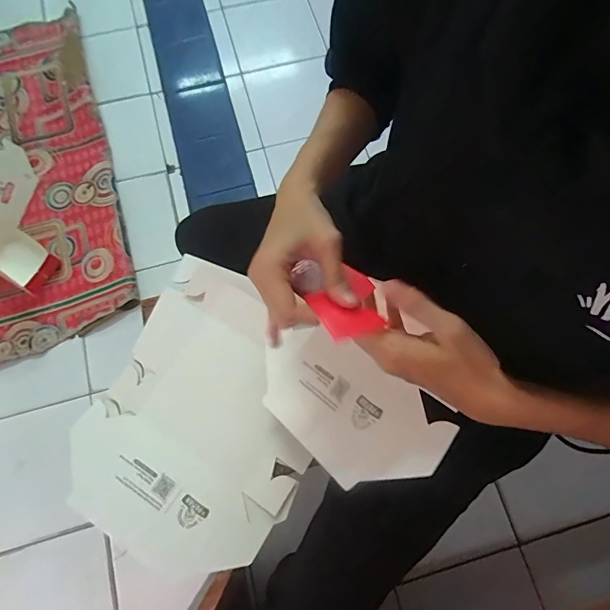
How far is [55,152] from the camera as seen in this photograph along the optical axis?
4.134ft

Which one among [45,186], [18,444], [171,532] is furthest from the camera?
[45,186]

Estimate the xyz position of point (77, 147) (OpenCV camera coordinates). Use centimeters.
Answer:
(-72.9, -50.6, 127.1)

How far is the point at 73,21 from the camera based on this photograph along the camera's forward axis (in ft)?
4.691

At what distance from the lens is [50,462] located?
994 millimetres

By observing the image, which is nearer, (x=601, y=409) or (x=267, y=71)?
(x=601, y=409)

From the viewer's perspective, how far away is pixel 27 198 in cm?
118.9

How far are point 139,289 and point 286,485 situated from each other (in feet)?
2.499

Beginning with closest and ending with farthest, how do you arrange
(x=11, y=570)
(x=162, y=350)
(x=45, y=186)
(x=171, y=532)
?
(x=171, y=532), (x=162, y=350), (x=11, y=570), (x=45, y=186)

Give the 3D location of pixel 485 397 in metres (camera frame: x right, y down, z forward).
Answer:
(0.131, 0.068, 0.288)

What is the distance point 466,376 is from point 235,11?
1689mm

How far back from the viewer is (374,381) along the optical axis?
0.436 m

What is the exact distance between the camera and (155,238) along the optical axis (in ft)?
3.750

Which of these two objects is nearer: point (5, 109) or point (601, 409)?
point (601, 409)

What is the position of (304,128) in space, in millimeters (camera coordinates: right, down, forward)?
(-1, -607, 1362)

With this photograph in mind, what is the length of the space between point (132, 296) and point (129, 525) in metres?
0.710

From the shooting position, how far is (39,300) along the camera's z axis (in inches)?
43.01

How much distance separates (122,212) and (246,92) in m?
0.593

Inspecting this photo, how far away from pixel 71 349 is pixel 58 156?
643mm

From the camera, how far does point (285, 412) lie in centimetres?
48.8

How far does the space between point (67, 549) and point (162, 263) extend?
0.731m

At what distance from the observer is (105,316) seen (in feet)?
3.511

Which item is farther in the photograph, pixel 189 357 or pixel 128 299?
pixel 128 299
